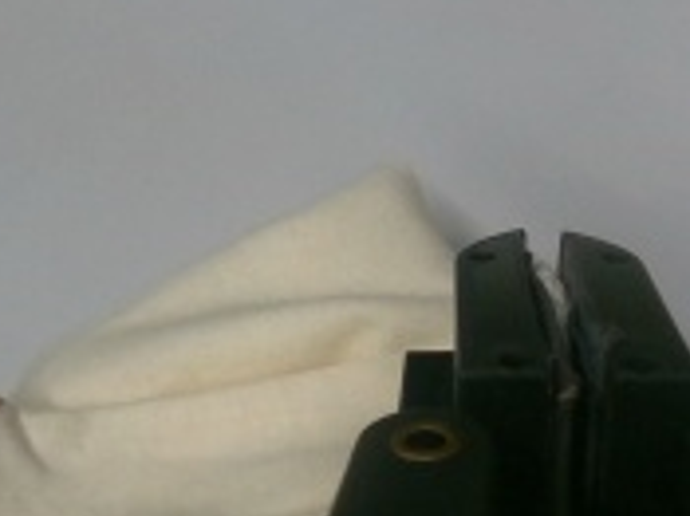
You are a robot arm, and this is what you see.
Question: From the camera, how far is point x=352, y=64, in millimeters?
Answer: 213

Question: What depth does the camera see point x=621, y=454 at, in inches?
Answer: 3.0

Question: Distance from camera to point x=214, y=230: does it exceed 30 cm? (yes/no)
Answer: no

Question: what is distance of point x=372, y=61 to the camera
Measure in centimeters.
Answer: 21.3

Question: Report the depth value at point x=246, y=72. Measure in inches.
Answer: 8.6

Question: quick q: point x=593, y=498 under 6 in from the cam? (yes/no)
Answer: yes

